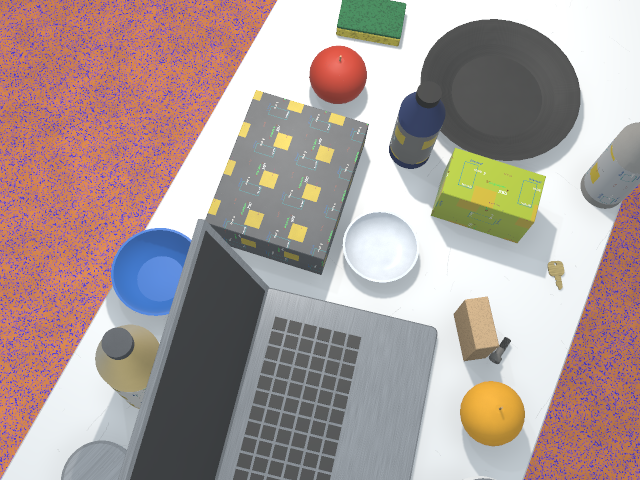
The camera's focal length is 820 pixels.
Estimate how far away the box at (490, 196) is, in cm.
100.9
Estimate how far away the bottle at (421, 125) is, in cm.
102.5
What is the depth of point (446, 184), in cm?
103.5
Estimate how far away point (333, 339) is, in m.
1.027
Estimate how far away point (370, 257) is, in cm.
107.6
